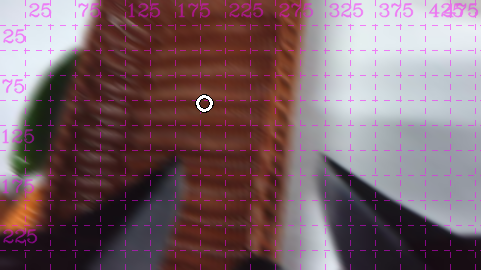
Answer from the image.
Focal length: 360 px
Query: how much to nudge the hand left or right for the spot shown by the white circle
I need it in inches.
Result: 1.6 left
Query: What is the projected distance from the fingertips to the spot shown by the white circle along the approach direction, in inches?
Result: 7.2
